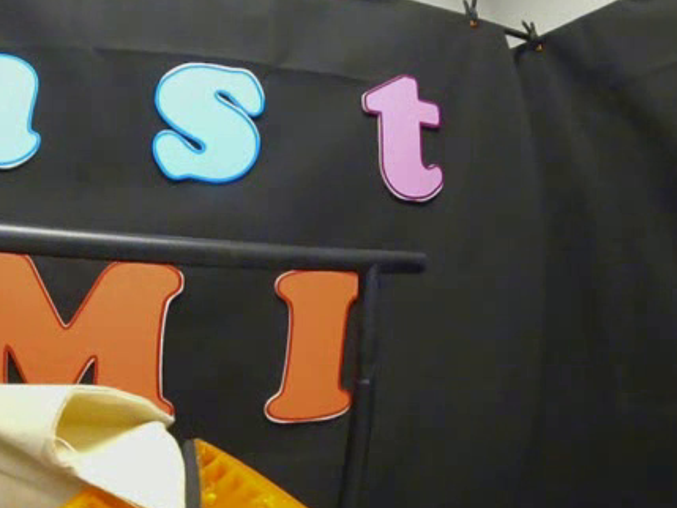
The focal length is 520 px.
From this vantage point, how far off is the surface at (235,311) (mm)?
830 millimetres from the camera.
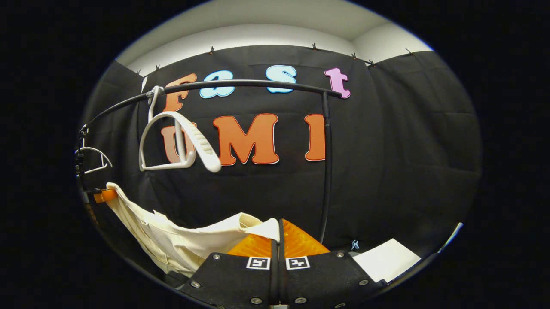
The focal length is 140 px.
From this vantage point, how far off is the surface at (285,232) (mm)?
107 millimetres from the camera.
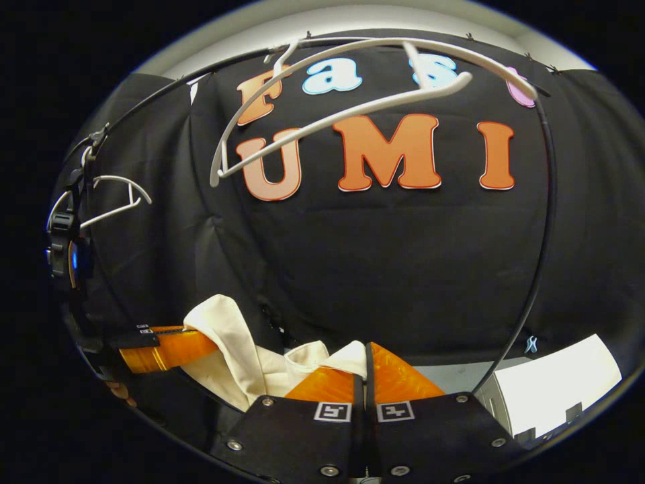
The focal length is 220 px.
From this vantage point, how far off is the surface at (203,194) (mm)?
944 millimetres from the camera.
